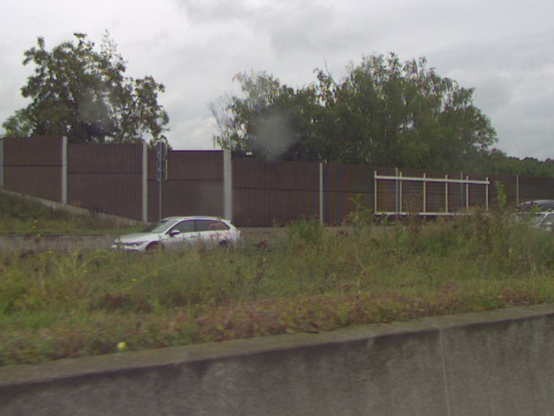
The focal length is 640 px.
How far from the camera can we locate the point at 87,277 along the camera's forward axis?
16.4 feet

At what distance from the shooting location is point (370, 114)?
57042 millimetres

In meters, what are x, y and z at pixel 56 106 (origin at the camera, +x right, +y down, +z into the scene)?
(-11.99, -5.32, 33.55)

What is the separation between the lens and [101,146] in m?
30.2

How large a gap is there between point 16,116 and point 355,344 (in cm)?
4398

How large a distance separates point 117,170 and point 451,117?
3409cm

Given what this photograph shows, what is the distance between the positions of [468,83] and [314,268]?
5515cm

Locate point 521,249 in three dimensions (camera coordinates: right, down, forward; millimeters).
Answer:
(2415, 404, 7153)

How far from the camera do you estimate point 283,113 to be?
186ft

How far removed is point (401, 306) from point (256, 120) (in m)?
60.6

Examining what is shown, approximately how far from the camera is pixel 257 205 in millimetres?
31981

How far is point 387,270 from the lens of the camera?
612cm

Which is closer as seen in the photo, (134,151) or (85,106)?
(134,151)

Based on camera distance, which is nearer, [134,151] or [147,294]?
[147,294]

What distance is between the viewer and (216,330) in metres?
2.74

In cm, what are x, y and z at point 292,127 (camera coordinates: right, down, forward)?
(112, -670, 5648)

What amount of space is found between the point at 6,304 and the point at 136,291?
83 centimetres

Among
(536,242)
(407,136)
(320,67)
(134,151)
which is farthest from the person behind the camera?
(320,67)

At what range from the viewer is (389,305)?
329 cm

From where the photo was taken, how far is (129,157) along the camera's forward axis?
3022cm

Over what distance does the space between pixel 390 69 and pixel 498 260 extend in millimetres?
52089

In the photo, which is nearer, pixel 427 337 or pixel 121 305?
pixel 427 337

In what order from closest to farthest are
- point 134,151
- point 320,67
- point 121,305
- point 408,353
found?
point 408,353
point 121,305
point 134,151
point 320,67
